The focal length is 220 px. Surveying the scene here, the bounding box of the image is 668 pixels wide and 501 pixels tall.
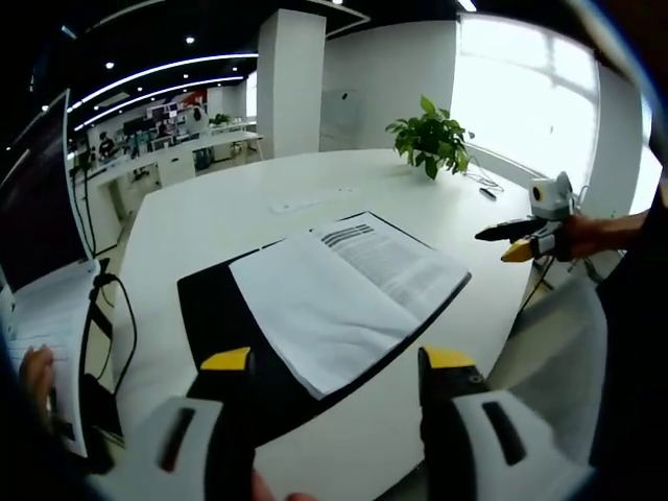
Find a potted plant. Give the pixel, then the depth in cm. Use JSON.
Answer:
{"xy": [434, 135], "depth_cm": 79.1}

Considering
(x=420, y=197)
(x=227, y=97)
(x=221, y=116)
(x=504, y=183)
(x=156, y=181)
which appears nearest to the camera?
(x=420, y=197)

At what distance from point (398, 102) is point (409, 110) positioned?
199 millimetres

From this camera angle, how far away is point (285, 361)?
24.4 centimetres

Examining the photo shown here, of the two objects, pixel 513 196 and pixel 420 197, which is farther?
pixel 513 196

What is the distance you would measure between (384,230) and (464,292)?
0.762ft

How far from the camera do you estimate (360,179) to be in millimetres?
826

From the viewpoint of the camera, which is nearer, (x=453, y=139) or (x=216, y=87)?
(x=453, y=139)

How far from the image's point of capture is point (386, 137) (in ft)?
8.73

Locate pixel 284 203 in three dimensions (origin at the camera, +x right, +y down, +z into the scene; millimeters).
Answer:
(-149, -136, 609)

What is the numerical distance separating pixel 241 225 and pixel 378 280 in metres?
0.35

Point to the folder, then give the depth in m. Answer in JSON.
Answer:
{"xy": [214, 303], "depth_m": 0.307}

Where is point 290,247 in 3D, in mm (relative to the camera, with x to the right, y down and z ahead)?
(-91, -5, 428)

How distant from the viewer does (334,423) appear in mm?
187

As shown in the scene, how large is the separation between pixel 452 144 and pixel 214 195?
968 millimetres

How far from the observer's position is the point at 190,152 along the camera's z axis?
167.1cm

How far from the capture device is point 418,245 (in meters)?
0.45

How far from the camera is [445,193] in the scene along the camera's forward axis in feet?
2.60

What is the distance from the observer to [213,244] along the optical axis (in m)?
0.43
